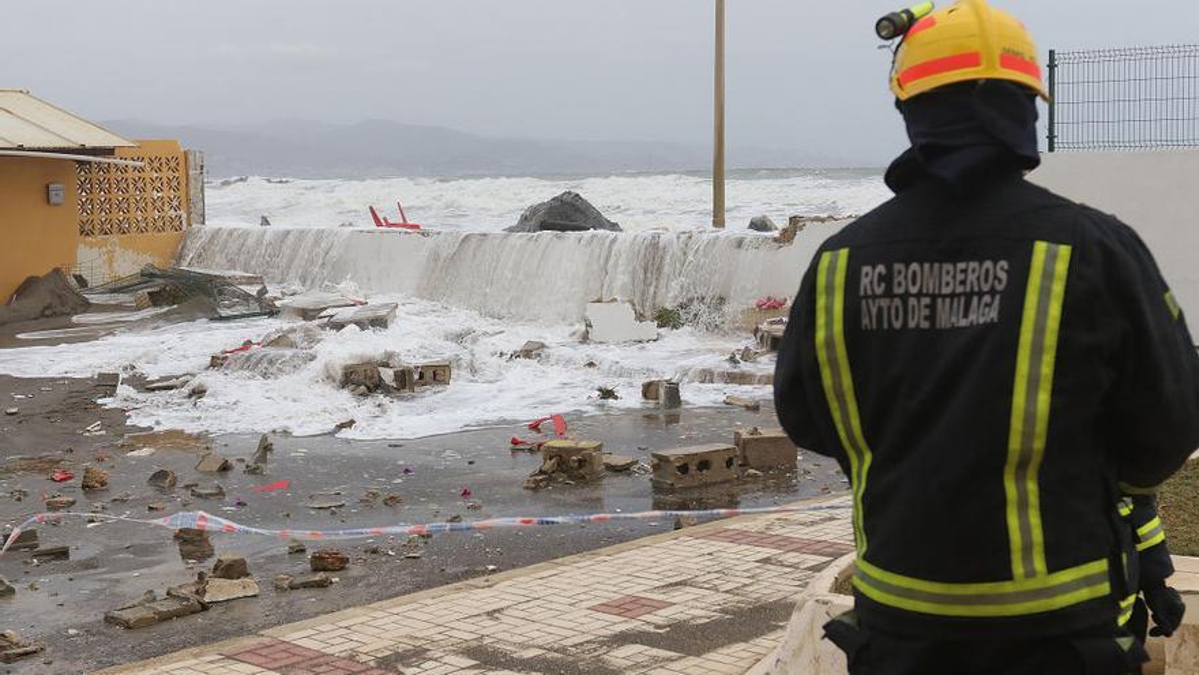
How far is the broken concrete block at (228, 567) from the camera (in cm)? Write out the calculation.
Endpoints: (210, 568), (249, 568)
Real size ~ 20.2 cm
Size in the image = 249 - 210 = 39 px
Focal length ~ 1480 px
Distance = focal length * real size / size in the image = 1480 * 20.2 / 39 = 766.6 cm
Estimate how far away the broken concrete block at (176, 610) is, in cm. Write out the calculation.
Endpoints: (152, 612), (200, 600)
Real size ~ 24.0 cm
Size in the image = sqrt((200 - 152)**2 + (612 - 600)**2) = 49 px
Distance = focal length * real size / size in the image = 1480 * 24.0 / 49 = 724.9 cm
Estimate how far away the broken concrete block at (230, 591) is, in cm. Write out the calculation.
Endpoints: (200, 592), (260, 588)
Real size ~ 31.0 cm
Size in the image = sqrt((260 - 200)**2 + (592 - 588)**2) = 60 px
Distance = focal length * real size / size in the image = 1480 * 31.0 / 60 = 764.7 cm
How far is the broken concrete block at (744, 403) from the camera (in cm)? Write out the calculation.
Endpoints: (723, 399), (761, 407)
Real size ~ 37.4 cm
Size in the image = sqrt((761 - 723)**2 + (407 - 399)**2) = 39 px
Distance = focal length * real size / size in the image = 1480 * 37.4 / 39 = 1419.3 cm
